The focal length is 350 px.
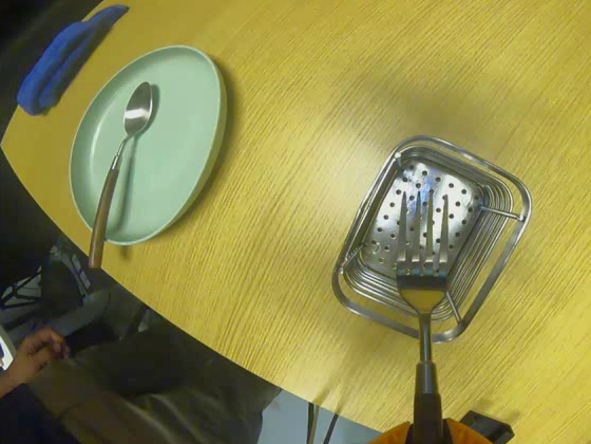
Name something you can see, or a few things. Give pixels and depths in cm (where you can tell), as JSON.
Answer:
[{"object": "fork", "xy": [423, 265]}, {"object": "wire cutlery holder", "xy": [485, 261]}, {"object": "spoon", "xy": [117, 164]}, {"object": "blue cloth", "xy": [63, 56]}, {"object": "pale green plate", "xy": [180, 148], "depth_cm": 30.5}]

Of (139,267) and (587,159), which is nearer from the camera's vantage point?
(587,159)

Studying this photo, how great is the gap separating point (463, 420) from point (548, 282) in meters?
0.169

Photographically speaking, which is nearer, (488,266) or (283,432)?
(488,266)

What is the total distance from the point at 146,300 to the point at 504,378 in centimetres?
36.5

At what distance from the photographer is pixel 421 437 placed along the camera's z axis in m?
0.096

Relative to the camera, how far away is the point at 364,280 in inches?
9.65

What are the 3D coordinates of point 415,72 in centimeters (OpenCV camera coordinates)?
(8.1, -14.3, 24.9)

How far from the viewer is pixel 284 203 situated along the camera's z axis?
0.284m

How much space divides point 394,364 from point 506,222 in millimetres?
165

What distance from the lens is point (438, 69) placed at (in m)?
0.243

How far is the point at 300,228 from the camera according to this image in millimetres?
281

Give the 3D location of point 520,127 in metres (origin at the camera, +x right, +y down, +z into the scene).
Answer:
(0.164, -0.095, 0.223)

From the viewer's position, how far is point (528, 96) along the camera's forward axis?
220 mm

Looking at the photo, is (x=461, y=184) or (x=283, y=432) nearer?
(x=461, y=184)

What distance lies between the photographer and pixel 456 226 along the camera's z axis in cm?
23.9

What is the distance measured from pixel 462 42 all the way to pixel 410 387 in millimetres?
350

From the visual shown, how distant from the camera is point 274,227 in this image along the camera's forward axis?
0.288 metres
